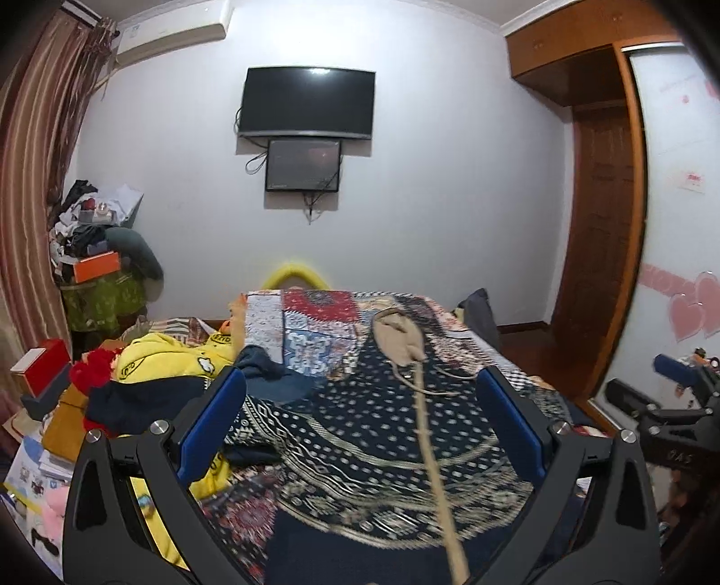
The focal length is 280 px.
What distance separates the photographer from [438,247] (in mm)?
1664

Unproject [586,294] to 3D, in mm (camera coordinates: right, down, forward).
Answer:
(1757, 38, 1627)

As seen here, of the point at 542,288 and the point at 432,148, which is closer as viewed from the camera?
the point at 432,148

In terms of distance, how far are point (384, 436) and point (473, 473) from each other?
0.519ft

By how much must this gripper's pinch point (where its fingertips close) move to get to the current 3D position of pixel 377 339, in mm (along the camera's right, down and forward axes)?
(43, 90, 560)

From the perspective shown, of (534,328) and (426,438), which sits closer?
(426,438)

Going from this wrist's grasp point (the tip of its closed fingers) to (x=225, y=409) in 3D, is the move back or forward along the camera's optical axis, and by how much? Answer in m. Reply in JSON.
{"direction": "back", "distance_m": 0.040}

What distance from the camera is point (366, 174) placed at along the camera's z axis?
4.684 ft

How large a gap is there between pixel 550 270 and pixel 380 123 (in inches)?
70.84

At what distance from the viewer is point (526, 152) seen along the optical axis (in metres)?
1.570

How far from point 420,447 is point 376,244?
51.10 inches

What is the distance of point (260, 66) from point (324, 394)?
156.1cm

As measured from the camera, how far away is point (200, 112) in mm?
1094

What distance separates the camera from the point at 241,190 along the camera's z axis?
130.8 centimetres

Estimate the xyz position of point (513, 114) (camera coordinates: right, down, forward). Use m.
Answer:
(1.087, -1.257, 1.453)

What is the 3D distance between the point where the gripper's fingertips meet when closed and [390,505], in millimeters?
259

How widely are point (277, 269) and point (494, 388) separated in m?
1.500

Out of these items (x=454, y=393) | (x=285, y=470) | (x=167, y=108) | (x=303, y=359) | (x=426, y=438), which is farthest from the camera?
(x=167, y=108)

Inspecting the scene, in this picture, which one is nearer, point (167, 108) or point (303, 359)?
point (303, 359)

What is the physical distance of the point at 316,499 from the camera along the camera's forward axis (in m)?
0.282

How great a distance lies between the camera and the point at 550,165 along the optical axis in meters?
1.644

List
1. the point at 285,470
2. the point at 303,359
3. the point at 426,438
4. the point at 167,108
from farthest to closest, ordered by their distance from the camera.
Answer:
the point at 167,108
the point at 303,359
the point at 426,438
the point at 285,470

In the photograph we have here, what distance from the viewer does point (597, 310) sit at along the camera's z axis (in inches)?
59.11

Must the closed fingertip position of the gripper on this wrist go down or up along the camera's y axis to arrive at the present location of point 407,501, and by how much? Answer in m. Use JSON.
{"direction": "down", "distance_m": 0.223}

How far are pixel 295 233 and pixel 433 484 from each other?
1.370m

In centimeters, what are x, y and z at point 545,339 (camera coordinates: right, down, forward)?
(154.5, 41.5, 192.0)

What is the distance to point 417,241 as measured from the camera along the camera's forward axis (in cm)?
162.3
